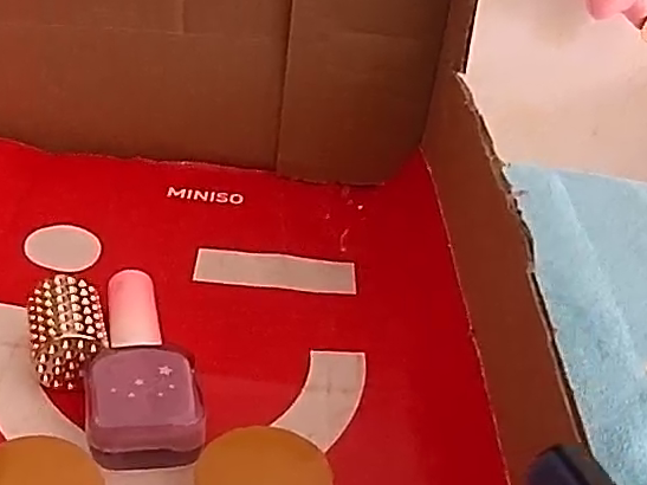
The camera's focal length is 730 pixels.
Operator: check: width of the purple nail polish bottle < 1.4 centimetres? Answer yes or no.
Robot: No.
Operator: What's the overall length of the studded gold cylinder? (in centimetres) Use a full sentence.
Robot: In real life, the studded gold cylinder is about 3.7 centimetres long.
